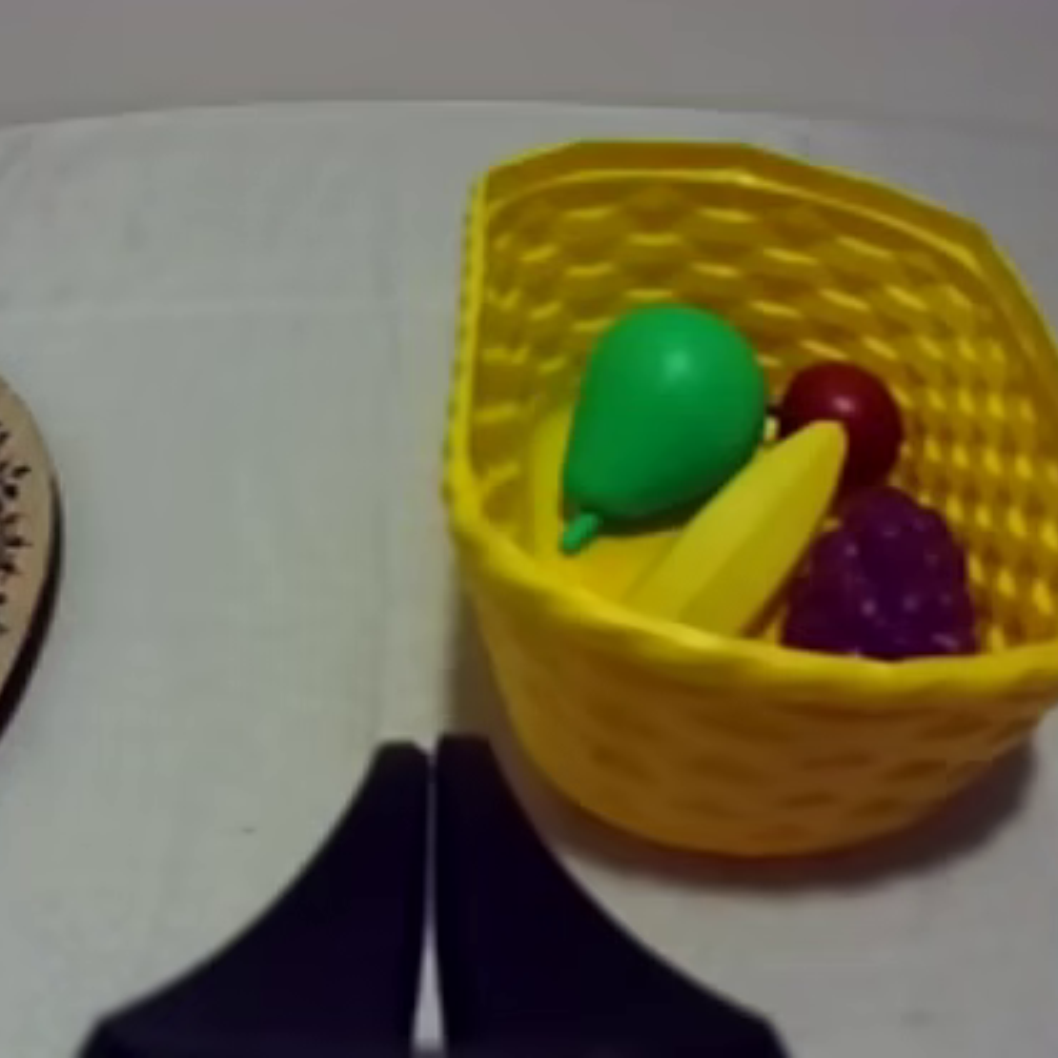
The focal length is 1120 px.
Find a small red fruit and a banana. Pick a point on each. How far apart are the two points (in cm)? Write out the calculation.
Small red fruit: at (844, 416), depth ≈ 35.9 cm
Banana: at (742, 527), depth ≈ 33.1 cm
Difference across the image ≈ 5.8 cm
Depth difference = 35.9 - 33.1 = 2.8 cm
Total distance = sqrt(difference across the image^2 + depth difference^2) = sqrt(5.8^2 + 2.8^2) = 6.4 cm
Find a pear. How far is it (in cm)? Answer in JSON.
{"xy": [661, 407], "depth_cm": 34.3}
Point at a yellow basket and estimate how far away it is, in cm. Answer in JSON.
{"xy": [784, 670], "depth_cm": 20.3}
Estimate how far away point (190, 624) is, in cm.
34.2
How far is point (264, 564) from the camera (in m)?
0.36
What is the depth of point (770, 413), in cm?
39.0
